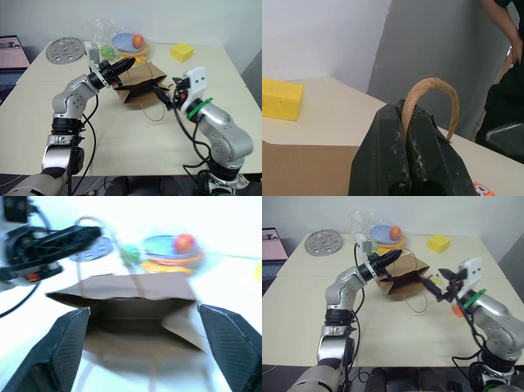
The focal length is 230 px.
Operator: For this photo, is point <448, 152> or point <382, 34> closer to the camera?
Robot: point <448, 152>
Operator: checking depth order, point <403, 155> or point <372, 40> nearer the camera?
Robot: point <403, 155>
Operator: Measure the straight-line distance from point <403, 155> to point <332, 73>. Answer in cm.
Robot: 88.0
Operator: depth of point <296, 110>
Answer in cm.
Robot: 49.2
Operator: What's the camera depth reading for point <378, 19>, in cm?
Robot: 101.9
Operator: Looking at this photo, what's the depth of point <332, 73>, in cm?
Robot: 89.9
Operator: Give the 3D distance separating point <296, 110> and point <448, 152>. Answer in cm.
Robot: 48.1
